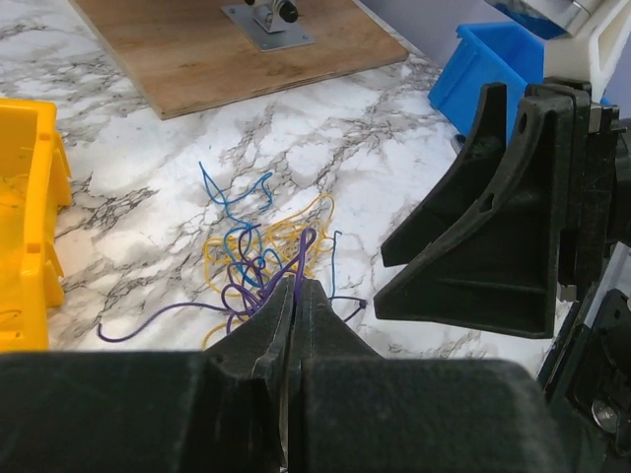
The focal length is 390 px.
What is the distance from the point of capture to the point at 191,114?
42.2 centimetres

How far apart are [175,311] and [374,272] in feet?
0.620

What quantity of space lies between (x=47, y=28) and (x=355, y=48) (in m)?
0.398

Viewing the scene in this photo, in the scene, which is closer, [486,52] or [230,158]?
[230,158]

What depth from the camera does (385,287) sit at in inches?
7.74

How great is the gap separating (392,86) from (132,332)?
19.69 inches

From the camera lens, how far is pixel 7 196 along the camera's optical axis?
302 mm

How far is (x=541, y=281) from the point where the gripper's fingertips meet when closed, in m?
0.102

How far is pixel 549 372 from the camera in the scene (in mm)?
387

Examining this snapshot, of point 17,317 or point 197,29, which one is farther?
point 197,29

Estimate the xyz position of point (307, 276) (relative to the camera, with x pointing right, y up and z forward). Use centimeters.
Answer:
(-1.0, -3.3, 36.0)

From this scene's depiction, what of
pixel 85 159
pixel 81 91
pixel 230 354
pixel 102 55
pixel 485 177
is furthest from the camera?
pixel 102 55

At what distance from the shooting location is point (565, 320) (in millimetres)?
438

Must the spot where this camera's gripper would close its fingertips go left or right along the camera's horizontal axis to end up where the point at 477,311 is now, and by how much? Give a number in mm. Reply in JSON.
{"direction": "right", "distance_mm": 83}

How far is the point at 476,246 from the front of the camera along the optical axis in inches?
6.76

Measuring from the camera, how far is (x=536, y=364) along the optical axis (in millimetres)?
391

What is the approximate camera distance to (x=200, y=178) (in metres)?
0.380

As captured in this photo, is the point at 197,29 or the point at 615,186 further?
the point at 197,29

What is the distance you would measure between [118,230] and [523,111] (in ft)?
1.006

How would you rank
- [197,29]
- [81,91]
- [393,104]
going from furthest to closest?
[393,104], [197,29], [81,91]

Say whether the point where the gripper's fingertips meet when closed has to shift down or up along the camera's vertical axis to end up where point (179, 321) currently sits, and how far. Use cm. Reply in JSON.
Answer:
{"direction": "down", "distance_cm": 4.4}

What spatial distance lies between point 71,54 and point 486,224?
1.518 ft

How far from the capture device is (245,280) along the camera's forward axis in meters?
0.337

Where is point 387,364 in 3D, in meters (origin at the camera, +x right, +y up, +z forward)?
(0.006, -0.011, 0.034)

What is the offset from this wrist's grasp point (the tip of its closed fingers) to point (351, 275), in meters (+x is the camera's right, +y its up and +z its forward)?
(0.039, -0.015, 0.227)

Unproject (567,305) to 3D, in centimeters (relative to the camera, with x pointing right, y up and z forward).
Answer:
(29.5, -7.7, 45.2)

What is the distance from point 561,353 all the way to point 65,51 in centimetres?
62.4
